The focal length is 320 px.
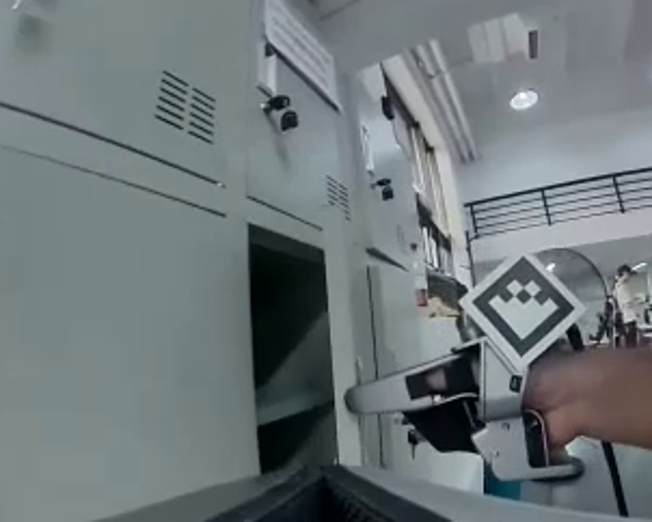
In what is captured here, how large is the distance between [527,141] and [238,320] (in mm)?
7447

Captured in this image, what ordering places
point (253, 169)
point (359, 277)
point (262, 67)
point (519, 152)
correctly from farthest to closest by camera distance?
1. point (519, 152)
2. point (359, 277)
3. point (262, 67)
4. point (253, 169)

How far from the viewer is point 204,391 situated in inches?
9.79

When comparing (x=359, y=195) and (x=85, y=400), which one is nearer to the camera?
(x=85, y=400)

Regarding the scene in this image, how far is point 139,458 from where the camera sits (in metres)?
0.19

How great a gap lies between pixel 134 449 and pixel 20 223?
172 millimetres

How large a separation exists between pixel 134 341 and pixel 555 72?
7328 millimetres

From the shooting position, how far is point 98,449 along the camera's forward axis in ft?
0.54

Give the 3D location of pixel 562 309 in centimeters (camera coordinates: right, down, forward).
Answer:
(16.2, 2.9, 19.5)

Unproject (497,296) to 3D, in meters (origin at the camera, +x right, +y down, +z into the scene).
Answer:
(0.121, 0.023, 0.215)

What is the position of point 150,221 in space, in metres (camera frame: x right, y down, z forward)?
(-0.140, -0.035, 0.243)

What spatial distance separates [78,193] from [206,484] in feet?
0.82

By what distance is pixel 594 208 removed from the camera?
5.29m

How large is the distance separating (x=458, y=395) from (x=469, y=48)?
6.03 meters

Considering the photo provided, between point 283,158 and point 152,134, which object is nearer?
point 152,134

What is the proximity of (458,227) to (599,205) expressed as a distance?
2.89 meters

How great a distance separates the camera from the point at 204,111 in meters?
0.32

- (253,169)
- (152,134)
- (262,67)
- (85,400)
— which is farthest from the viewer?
(262,67)

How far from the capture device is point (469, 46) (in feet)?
15.03

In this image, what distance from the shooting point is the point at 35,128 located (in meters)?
0.17

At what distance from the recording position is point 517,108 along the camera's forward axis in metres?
5.97

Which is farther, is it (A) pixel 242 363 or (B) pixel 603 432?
(A) pixel 242 363

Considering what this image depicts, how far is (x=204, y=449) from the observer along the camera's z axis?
233 millimetres
